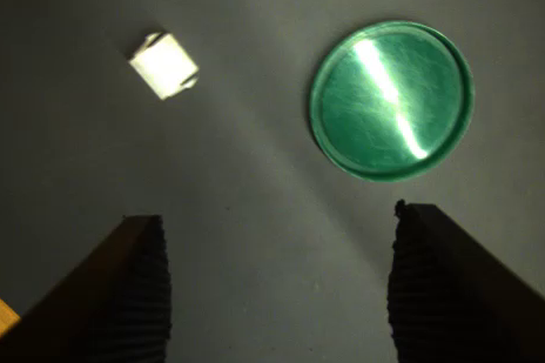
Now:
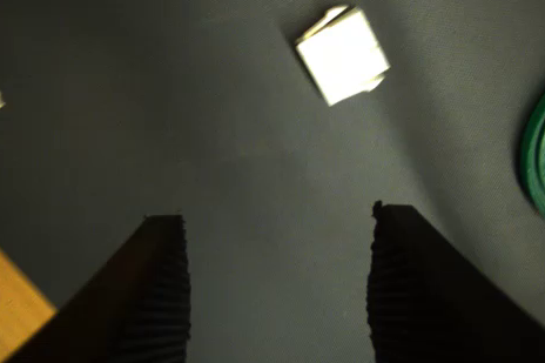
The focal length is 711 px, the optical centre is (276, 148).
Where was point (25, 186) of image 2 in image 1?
out of view
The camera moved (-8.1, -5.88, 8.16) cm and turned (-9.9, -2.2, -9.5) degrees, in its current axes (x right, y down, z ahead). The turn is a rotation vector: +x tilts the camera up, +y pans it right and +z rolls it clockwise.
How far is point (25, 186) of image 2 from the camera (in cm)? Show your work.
In image 1: out of view, so can't triangulate
Depth by eye ≈ 30.2 cm
